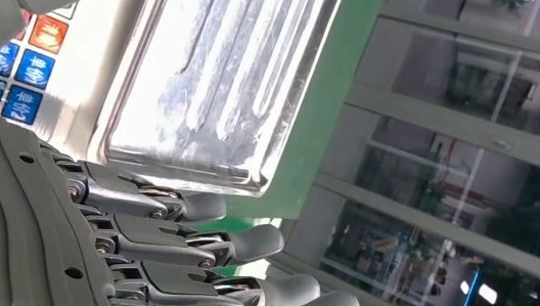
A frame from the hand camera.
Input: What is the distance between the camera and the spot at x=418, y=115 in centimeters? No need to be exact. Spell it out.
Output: Two hundred ninety centimetres
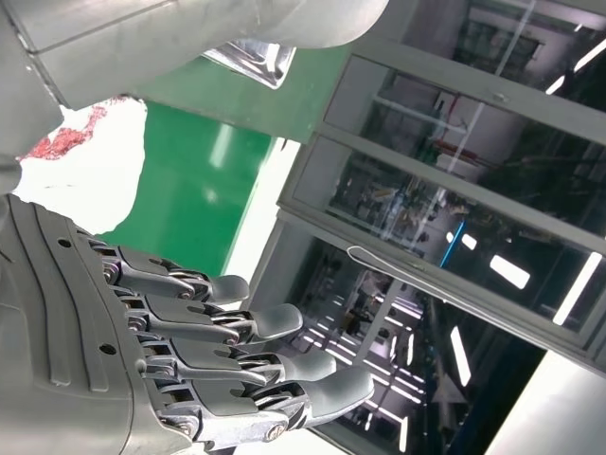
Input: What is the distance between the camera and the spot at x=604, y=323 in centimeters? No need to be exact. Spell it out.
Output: Two hundred forty centimetres
